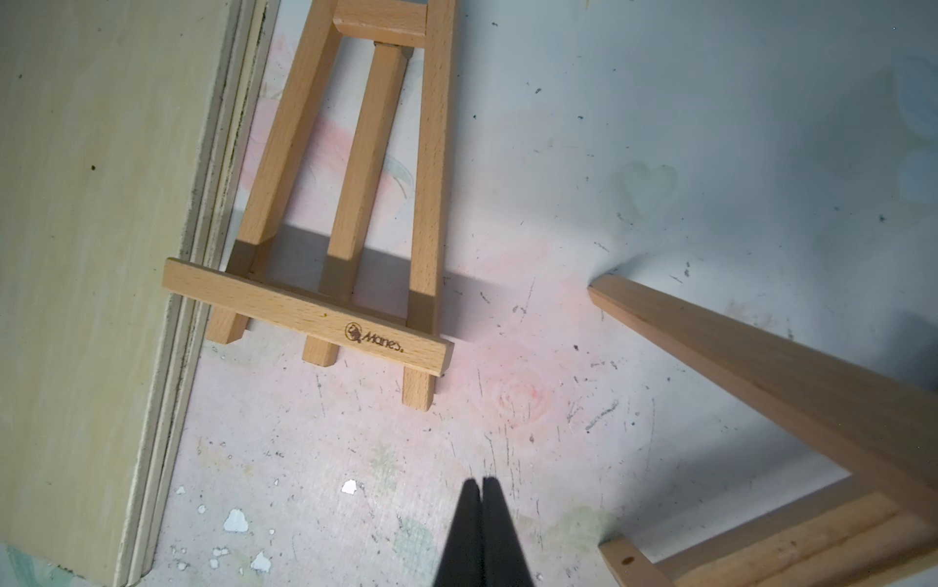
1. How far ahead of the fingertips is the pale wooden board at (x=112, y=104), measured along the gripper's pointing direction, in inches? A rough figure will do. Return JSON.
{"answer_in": 10}
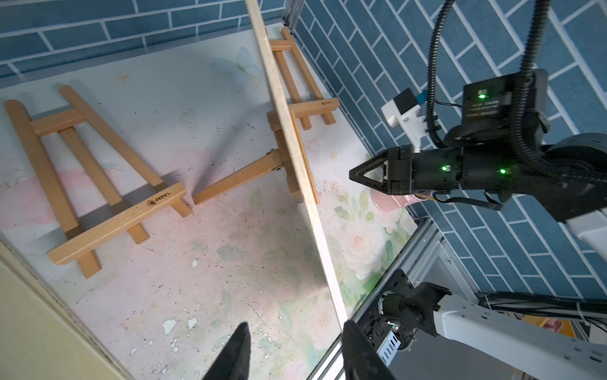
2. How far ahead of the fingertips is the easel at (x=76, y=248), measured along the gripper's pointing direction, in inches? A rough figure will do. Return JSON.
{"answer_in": 7}
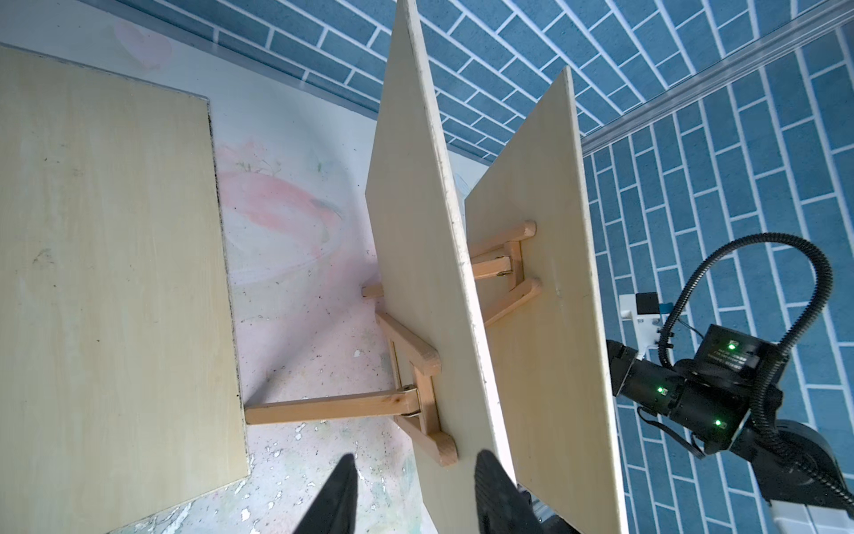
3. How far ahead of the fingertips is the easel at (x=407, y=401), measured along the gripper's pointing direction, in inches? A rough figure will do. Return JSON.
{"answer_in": 5}
